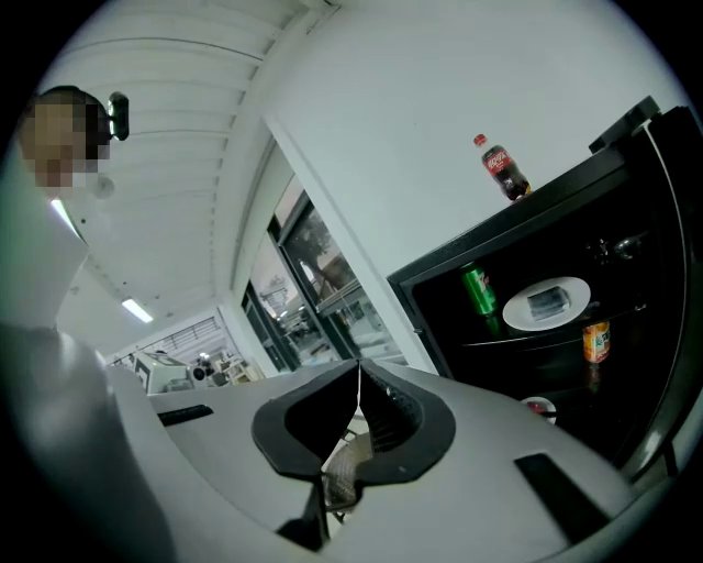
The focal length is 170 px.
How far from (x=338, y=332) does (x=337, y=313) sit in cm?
18.5

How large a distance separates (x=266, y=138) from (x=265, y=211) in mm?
697

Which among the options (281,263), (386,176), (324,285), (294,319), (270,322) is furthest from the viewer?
(270,322)

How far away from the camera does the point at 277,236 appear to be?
1.556 metres

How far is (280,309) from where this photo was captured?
2.059m

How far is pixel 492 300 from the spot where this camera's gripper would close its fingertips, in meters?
0.316

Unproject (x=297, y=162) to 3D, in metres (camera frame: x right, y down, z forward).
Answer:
(-0.337, -0.652, 0.762)

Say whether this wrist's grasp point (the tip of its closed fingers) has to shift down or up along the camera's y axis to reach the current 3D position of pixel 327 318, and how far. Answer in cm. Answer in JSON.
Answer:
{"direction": "down", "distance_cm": 29.3}

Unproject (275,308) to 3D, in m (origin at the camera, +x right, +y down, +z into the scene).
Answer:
(-1.170, 0.377, 2.165)

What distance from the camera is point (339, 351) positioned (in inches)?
57.96

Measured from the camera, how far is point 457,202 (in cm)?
41.7

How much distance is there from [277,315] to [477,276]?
94.74 inches

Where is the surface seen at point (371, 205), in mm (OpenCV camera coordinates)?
(50, -293, 602)

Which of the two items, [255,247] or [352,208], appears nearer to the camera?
[352,208]

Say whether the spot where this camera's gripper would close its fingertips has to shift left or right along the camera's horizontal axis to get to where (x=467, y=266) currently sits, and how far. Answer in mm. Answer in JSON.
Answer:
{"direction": "right", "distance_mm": 216}

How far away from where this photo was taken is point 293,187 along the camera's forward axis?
119.4cm

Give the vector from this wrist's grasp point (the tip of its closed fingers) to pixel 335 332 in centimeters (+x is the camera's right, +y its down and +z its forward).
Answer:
(-21.1, 42.7, 140.6)

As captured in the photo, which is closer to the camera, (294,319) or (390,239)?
(390,239)

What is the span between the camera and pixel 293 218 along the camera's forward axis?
4.236 feet

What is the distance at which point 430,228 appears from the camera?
49.7 centimetres

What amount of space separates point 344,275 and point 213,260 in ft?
8.854

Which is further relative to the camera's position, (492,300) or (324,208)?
(324,208)

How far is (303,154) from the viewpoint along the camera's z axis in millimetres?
726

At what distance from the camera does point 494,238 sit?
142 mm

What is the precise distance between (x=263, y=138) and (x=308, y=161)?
937 millimetres

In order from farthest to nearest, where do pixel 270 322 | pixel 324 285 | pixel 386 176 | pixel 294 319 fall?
pixel 270 322 → pixel 294 319 → pixel 324 285 → pixel 386 176

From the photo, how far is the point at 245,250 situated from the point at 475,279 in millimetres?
2538
